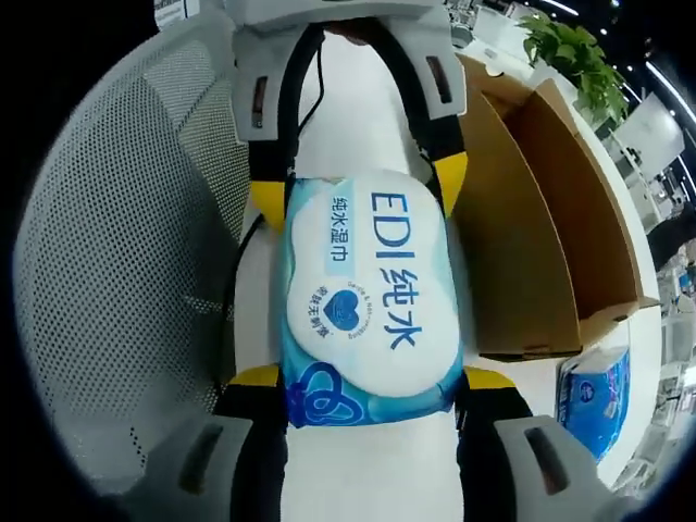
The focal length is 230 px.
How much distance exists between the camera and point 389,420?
86mm

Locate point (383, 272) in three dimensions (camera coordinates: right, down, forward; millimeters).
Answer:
(8, 3, 96)

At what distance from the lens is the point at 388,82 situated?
0.813ft

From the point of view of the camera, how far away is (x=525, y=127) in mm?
206

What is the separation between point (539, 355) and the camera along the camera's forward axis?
3.46 inches

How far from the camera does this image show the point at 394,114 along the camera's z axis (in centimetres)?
21.8

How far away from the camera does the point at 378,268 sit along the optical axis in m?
0.096

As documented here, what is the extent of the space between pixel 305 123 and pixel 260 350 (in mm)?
212

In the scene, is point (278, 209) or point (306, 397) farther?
point (278, 209)

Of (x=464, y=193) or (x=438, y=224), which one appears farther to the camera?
(x=464, y=193)

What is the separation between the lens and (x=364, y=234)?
101 mm

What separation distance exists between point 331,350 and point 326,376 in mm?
12

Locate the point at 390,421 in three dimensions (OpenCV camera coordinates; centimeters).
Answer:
(1.2, 7.1, 8.7)

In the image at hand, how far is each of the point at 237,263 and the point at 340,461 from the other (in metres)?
0.159

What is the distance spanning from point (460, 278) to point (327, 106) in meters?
0.229

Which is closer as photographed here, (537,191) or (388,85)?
(537,191)

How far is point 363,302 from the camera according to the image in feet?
0.297

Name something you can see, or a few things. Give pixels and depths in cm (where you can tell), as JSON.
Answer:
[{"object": "pack", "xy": [368, 299], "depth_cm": 9.1}, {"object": "box", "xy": [555, 218]}, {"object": "potted plant", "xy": [571, 44]}]
